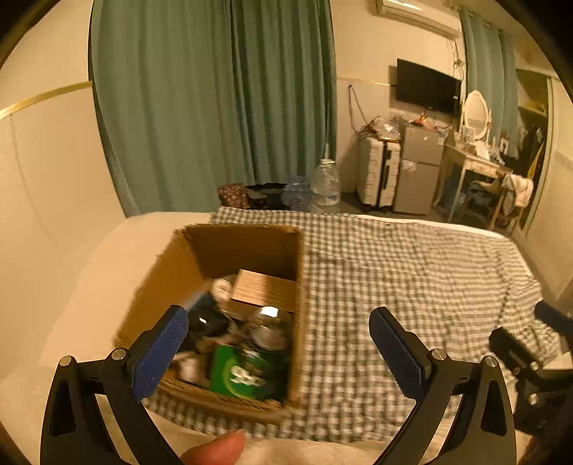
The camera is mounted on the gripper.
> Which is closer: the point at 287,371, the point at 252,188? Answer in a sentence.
Pretty sure it's the point at 287,371.
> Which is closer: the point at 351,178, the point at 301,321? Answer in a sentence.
Pretty sure it's the point at 301,321.
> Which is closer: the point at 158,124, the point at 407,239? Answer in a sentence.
Pretty sure it's the point at 407,239.
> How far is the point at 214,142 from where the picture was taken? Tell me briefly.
About 153.0cm from the camera.
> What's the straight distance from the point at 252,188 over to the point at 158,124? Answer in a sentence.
I'd say 145.4cm.
